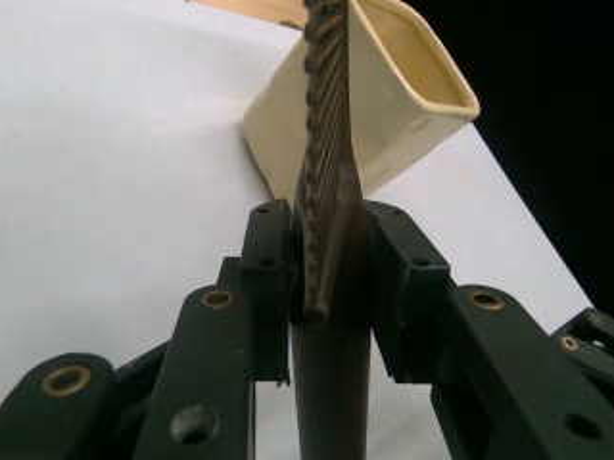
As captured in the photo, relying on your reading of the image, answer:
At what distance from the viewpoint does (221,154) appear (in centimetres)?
25.7

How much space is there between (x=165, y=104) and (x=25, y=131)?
8.3 cm

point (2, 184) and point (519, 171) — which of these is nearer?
point (2, 184)

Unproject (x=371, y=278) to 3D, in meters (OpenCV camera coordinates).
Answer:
(0.013, 0.010, 0.088)

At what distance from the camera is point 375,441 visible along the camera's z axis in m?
0.224

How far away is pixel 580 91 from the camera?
1.018 meters

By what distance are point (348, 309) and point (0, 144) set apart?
7.03 inches

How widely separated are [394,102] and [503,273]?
28.4 cm

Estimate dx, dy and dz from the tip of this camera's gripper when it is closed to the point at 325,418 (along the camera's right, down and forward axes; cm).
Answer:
(0.1, 4.0, -2.0)

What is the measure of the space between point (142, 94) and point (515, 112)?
1116 millimetres

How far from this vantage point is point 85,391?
0.171 feet

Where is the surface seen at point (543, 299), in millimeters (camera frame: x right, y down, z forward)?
(240, 71, 436)

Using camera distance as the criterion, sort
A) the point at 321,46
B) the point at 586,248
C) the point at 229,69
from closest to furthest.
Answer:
the point at 321,46 → the point at 229,69 → the point at 586,248

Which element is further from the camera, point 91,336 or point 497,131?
point 497,131

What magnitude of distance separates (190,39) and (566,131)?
40.79 inches

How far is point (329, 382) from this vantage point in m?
0.087

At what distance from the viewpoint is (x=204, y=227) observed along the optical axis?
22.3cm

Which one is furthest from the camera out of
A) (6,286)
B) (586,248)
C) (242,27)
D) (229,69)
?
(586,248)

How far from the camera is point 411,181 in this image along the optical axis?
1.276 ft

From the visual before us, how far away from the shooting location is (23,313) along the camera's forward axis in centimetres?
15.1

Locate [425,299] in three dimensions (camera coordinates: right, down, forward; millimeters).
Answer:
(21, 13, 76)

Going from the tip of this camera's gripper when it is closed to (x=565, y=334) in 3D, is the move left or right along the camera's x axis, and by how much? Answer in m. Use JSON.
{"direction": "right", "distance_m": 0.087}

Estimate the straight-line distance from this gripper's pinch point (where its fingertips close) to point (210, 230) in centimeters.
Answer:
12.5

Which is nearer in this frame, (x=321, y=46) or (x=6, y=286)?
(x=321, y=46)

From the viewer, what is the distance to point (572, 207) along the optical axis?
40.58 inches

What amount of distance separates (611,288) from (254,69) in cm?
101.0

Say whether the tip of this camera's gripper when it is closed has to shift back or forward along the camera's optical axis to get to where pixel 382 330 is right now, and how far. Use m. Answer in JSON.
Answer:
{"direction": "back", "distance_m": 0.028}
